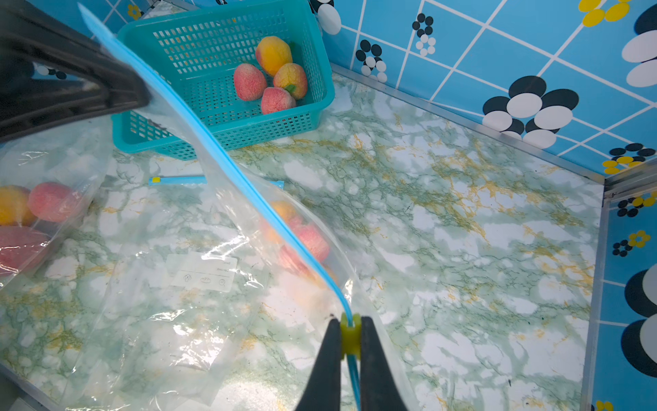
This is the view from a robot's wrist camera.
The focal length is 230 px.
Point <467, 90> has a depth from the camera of 0.468 m.
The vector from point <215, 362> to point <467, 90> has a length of 0.640 m.
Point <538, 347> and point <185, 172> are 0.687 m apart.
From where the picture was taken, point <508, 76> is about 0.411 m away.
